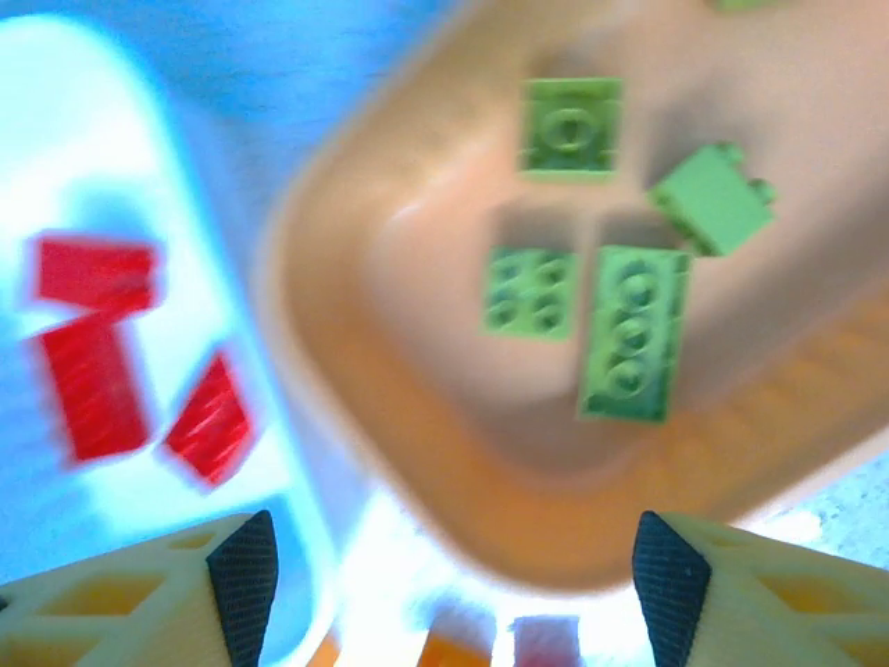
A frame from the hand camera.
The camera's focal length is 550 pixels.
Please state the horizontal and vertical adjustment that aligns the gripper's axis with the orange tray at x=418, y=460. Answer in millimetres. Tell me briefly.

Move the gripper 11 millimetres left and 48 millimetres down.

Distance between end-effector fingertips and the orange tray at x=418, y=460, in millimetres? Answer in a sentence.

The separation between the fingertips and the orange tray at x=418, y=460 measures 95 millimetres.

